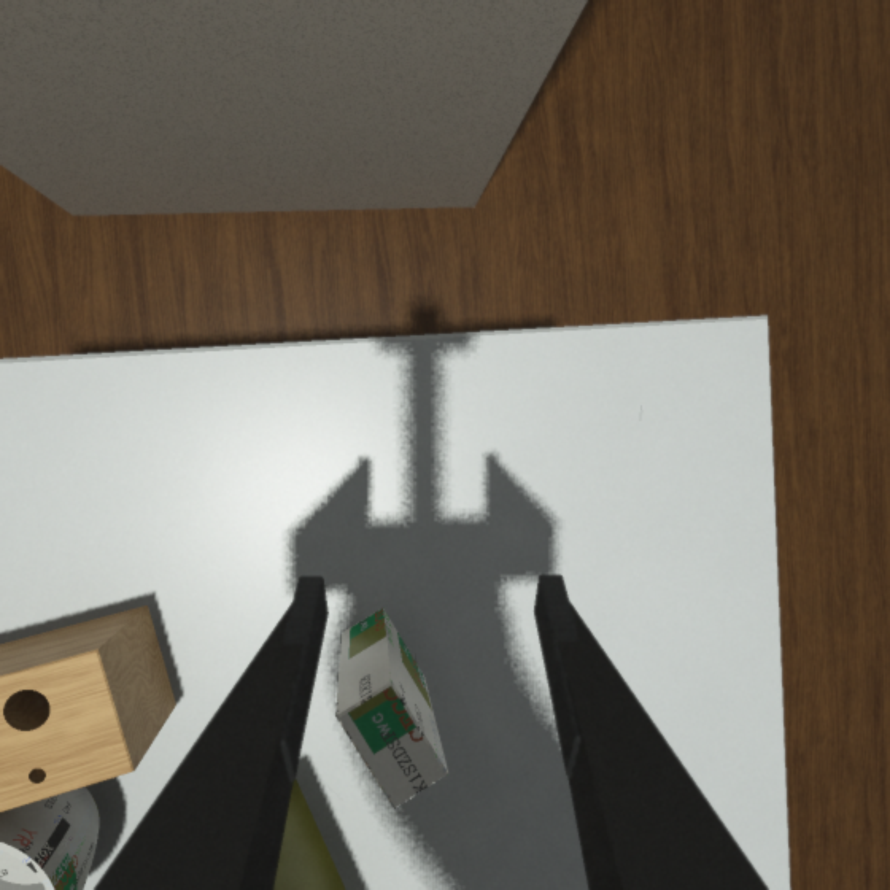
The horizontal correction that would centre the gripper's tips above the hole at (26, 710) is 5 inches.
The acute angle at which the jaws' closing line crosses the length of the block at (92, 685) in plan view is 13°.
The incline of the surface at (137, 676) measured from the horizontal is 90°.
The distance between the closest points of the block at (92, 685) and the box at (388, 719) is 3 inches.
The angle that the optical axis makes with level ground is 81°.
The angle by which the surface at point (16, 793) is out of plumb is 90°.
